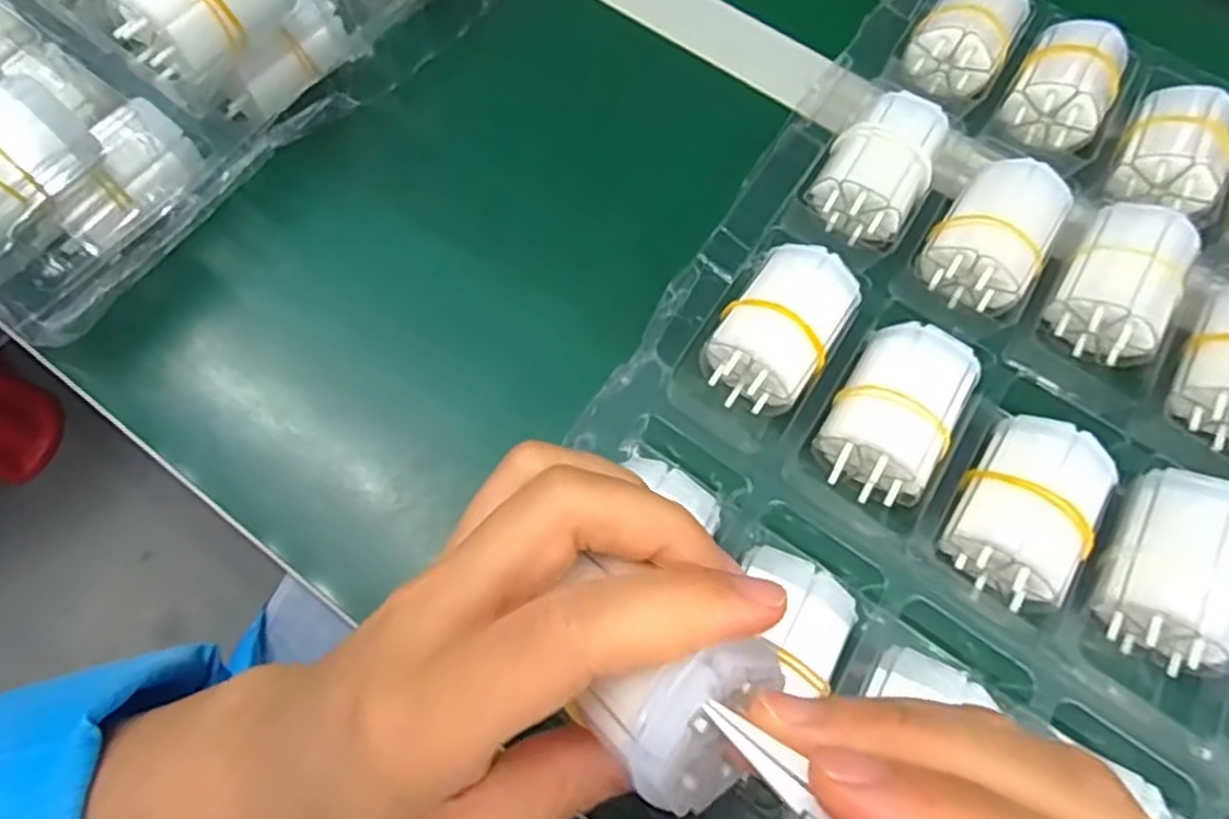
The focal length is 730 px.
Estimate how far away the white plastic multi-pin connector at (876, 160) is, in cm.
30.8
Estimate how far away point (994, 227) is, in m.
0.283
